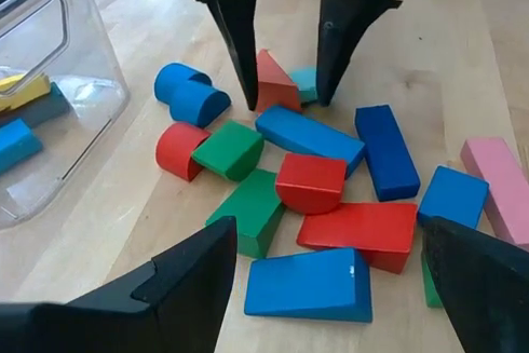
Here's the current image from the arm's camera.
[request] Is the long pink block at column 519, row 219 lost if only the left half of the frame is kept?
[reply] yes
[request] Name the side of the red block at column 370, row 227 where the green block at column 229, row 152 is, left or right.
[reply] left
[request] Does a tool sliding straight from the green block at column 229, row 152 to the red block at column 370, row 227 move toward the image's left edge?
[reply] no
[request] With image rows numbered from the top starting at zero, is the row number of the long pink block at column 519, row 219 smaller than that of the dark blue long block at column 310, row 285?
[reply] yes
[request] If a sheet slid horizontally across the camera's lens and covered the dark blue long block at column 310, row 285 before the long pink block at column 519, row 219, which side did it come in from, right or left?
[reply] left
